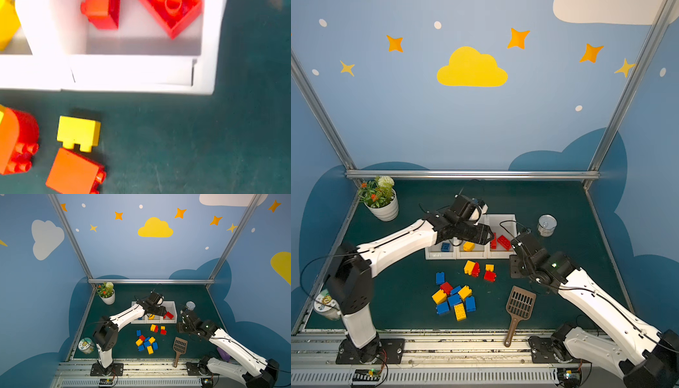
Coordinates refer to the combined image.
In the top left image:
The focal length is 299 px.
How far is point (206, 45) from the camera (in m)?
0.199
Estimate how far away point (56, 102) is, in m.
0.269
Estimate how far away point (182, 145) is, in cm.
24.7
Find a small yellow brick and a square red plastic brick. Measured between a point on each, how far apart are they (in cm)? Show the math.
Small yellow brick: at (79, 133), depth ≈ 24.8 cm
Square red plastic brick: at (75, 176), depth ≈ 24.7 cm
Offset across the image ≈ 3.3 cm
Depth offset = 24.8 - 24.7 = 0.1 cm
Straight-line distance = sqrt(offset across the image^2 + depth offset^2) = sqrt(3.3^2 + 0.1^2) = 3.3 cm
